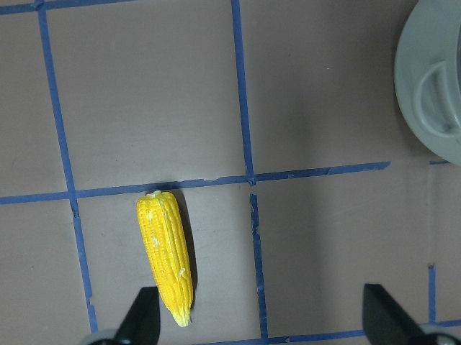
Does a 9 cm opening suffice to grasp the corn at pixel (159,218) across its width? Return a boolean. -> true
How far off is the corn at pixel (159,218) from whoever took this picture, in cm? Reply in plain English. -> From the viewpoint of this photo, the corn at pixel (159,218) is 40.4 cm away.
